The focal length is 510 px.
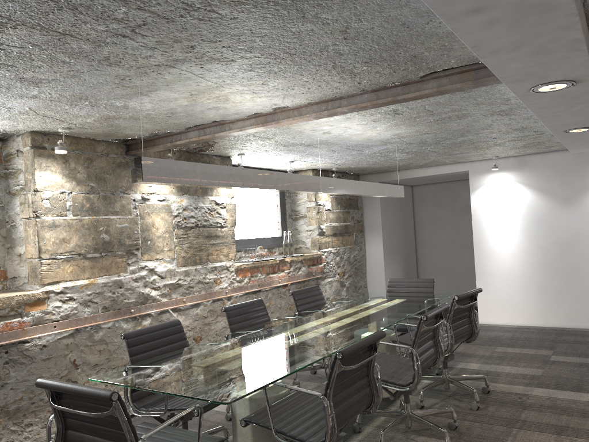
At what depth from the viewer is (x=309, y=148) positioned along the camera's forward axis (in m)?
4.90

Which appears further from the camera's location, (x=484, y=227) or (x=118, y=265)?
(x=484, y=227)

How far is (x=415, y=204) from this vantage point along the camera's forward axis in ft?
28.2

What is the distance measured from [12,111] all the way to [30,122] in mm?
269

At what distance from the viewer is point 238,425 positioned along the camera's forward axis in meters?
2.79

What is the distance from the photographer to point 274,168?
6.30m

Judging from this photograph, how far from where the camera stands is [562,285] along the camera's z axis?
20.3 ft

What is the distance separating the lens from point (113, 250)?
3.90m

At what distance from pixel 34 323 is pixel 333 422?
86.3 inches

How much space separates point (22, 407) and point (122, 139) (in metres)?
2.05

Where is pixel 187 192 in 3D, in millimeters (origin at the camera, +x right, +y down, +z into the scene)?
(-965, -257, 4612)

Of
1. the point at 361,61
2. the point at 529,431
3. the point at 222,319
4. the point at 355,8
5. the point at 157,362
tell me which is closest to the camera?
the point at 355,8

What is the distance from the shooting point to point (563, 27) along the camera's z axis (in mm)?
1759

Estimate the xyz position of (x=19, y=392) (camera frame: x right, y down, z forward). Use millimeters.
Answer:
(-1751, 1095, 3252)

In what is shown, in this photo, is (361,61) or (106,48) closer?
(106,48)

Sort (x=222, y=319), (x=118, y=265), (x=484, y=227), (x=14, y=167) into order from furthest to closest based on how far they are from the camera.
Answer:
1. (x=484, y=227)
2. (x=222, y=319)
3. (x=118, y=265)
4. (x=14, y=167)

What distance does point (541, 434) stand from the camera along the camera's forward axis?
321 cm

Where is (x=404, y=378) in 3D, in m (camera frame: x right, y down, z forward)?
(0.67, 0.97, 3.13)

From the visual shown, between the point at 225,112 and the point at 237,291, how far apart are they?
228 cm

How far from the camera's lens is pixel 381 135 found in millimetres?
4419

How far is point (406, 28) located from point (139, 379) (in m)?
1.97

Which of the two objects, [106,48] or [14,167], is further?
[14,167]

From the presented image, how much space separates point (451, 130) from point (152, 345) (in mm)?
2992
